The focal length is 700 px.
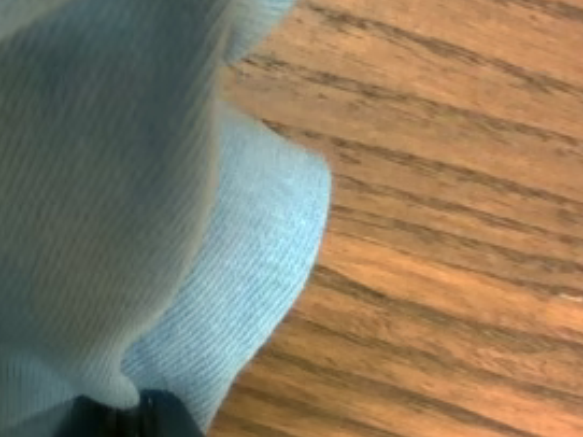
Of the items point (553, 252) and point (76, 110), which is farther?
point (553, 252)

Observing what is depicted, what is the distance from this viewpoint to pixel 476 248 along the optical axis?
0.11 metres

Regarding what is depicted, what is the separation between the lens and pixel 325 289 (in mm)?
107

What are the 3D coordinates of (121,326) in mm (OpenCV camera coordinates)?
(-22, 14, 88)

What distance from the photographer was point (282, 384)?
0.354ft

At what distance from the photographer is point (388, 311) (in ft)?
0.37

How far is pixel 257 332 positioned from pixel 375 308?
21 mm

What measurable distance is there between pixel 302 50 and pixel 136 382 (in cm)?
5.0

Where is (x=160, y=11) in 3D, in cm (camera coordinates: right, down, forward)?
(-1.6, -2.5, 8.2)

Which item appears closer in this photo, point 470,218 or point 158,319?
point 158,319

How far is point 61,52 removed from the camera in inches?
3.14

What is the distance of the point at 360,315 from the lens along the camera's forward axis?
110mm

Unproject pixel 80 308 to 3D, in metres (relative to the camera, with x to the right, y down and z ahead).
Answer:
(-0.027, 0.012, 0.086)

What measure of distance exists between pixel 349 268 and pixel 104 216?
0.04 m

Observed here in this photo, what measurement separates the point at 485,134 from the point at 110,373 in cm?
6.4

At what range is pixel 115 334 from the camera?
88 millimetres

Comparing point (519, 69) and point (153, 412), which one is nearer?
point (153, 412)

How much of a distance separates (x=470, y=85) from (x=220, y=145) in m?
0.04

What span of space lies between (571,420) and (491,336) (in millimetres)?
23

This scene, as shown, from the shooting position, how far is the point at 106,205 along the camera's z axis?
8.4 centimetres

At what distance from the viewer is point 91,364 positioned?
0.09 meters
